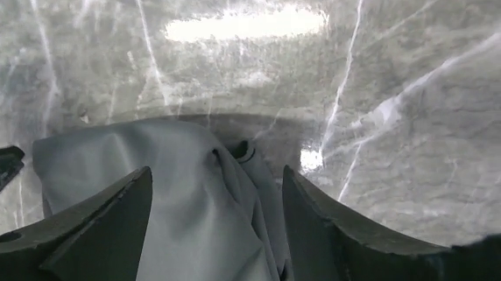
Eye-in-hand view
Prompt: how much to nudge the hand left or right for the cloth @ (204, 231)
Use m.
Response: left by 0.009m

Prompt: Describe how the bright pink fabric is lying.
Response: The fabric isn't bright pink but a dull grey, and it lies crumpled with a raised fold.

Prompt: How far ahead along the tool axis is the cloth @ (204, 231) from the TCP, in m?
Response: about 0.007m

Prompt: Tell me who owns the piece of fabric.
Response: The photo can't show who owns the fabric, so I can't tell.

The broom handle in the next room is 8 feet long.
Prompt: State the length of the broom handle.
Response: 8 feet

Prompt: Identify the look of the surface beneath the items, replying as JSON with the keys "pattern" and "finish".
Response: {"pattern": "marbled grey with pale veins", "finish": "shiny"}

